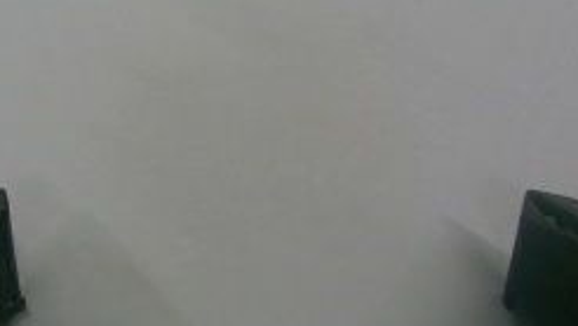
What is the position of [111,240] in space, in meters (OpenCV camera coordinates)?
(-0.040, 0.018, 0.111)

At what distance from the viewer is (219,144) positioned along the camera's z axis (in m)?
0.127

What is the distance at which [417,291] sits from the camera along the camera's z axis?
11.8 cm

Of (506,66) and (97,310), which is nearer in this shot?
(97,310)

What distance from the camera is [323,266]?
0.117 metres

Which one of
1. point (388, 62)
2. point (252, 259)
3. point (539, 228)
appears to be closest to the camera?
point (539, 228)

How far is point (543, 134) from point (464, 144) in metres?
0.022

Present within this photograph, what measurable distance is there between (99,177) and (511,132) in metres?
0.105

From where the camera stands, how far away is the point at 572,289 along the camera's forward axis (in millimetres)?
80

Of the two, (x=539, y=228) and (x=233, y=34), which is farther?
(x=233, y=34)

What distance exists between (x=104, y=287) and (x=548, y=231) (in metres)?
0.084

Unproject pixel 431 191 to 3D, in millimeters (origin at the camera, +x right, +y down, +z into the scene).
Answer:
(34, 7, 130)

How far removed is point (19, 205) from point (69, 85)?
0.035m

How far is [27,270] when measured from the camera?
10.1 cm

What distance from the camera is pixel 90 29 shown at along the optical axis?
0.449ft

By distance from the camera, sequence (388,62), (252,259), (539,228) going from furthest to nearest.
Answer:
(388,62) → (252,259) → (539,228)

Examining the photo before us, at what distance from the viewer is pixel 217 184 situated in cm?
12.2

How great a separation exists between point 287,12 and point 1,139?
0.280ft

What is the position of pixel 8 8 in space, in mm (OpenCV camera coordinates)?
(-80, -44, 136)

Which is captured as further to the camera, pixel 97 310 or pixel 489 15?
pixel 489 15

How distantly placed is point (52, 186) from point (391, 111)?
0.088 meters

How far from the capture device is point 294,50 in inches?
5.64

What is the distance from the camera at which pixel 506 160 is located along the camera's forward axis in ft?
0.450
